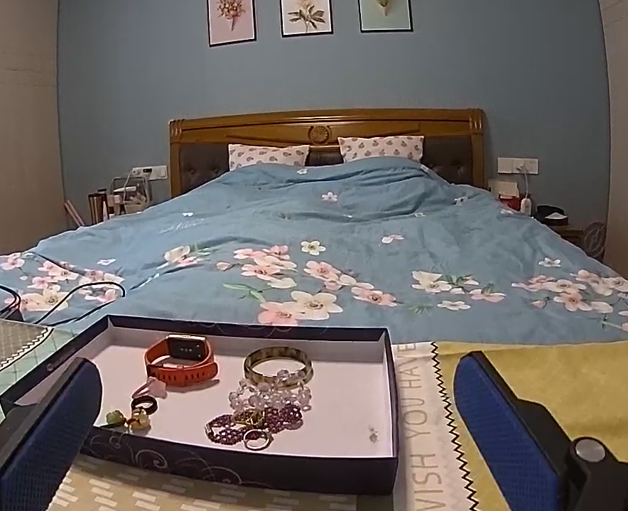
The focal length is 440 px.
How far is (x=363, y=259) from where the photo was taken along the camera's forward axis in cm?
105.6

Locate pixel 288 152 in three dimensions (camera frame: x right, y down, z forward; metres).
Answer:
(-0.129, -0.539, 2.245)

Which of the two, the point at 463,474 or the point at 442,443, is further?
the point at 442,443

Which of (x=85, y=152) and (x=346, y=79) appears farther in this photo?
(x=85, y=152)

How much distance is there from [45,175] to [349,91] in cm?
207.9

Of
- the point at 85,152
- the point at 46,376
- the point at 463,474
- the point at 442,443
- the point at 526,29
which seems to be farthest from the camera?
the point at 85,152

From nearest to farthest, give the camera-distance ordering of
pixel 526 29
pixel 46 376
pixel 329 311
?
pixel 46 376
pixel 329 311
pixel 526 29

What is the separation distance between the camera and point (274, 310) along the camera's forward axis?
0.67 m

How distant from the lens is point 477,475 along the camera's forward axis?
250 millimetres

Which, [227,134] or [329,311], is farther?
[227,134]

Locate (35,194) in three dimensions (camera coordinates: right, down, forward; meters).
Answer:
(-1.844, -0.398, 2.464)

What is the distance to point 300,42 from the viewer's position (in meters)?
2.29

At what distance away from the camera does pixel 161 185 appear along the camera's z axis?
262.1 centimetres

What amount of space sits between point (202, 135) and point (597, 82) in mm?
2427

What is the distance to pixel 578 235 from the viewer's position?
2235 millimetres

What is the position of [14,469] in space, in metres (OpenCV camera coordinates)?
(-0.054, 0.041, 0.059)

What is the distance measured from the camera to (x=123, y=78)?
2492mm

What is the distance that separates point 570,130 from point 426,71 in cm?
93.4

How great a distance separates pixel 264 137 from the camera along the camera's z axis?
93.14 inches

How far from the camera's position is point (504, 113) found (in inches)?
87.70

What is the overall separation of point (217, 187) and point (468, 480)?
1941 mm

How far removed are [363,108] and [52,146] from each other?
2.12 m

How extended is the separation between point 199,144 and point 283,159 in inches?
22.32
